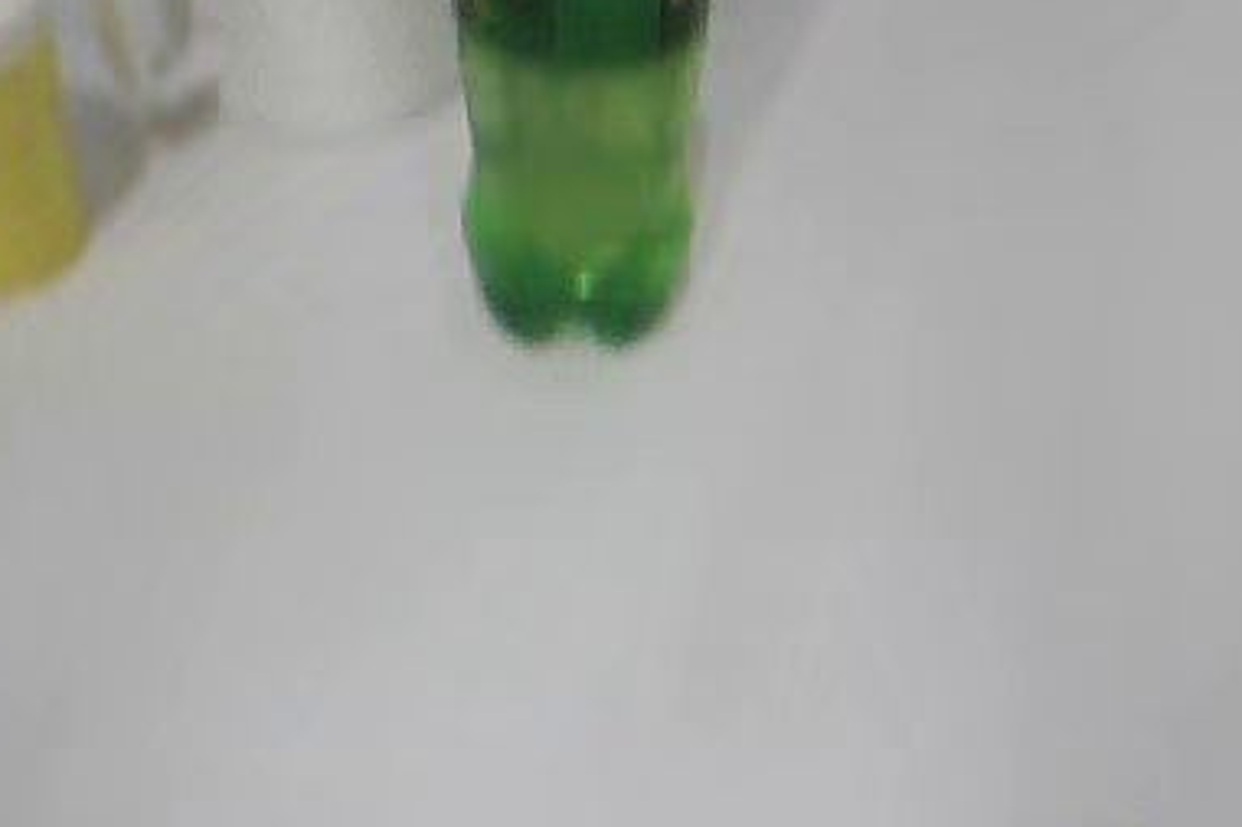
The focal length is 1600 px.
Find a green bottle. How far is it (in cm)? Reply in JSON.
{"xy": [583, 8], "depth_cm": 29.4}
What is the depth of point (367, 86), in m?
0.397
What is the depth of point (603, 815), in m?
0.303
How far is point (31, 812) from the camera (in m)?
0.303
